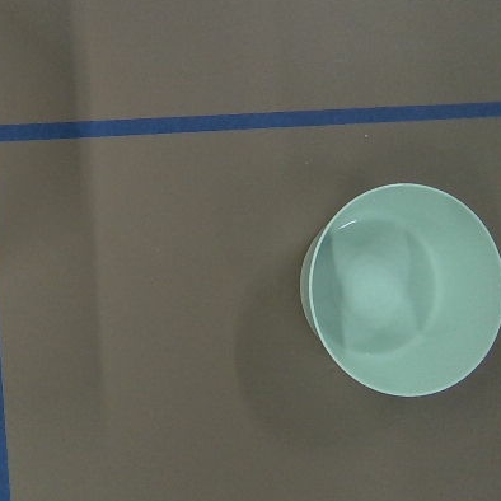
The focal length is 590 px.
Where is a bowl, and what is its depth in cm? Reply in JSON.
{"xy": [404, 289], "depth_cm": 37.6}
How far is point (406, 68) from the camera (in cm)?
38.7
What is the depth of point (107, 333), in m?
0.349
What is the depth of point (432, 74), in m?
0.389
